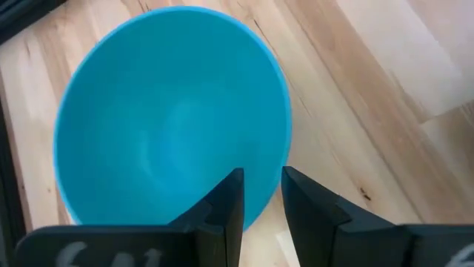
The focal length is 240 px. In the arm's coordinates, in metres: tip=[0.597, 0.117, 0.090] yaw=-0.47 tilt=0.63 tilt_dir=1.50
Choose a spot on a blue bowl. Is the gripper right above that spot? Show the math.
Blue bowl: at (173, 116)
Spot straight below the gripper: (265, 179)
Gap right in the image ≈ -0.084 m
Gap up in the image ≈ 0.056 m
Image right, in the arm's axes = (cos(yaw), sin(yaw)) = (cos(-0.47), sin(-0.47)) = (0.892, -0.453)
Image up, in the arm's axes = (-sin(yaw), cos(yaw)) = (0.453, 0.892)
Move = gap right × image right + gap up × image up = -0.084 × (0.892, -0.453) + 0.056 × (0.453, 0.892) = (-0.050, 0.088) m
Goal = tip + move = (0.597, 0.117) + (-0.050, 0.088) = (0.547, 0.205) m
Length of the move = √((-0.050)² + 0.088²) = 0.101 m
Lined up (within 0.02 m)? 0.101 ≥ 0.02, so no
